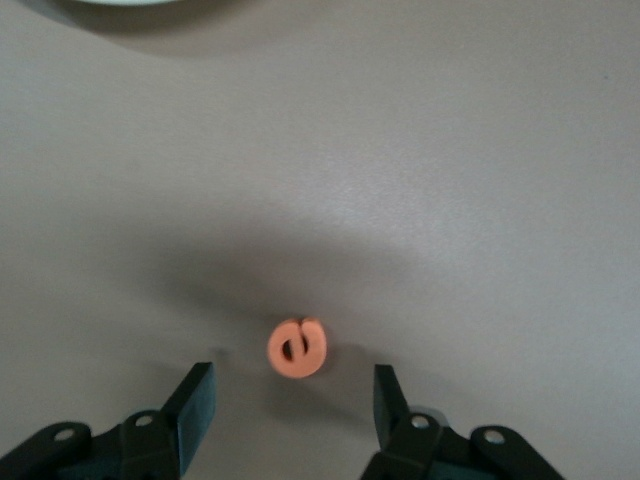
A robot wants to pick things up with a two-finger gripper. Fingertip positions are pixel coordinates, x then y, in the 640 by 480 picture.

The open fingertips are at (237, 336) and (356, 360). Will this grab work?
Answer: Yes

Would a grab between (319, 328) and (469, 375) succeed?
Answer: No

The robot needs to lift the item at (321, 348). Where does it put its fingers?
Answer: [[246, 347], [349, 344]]

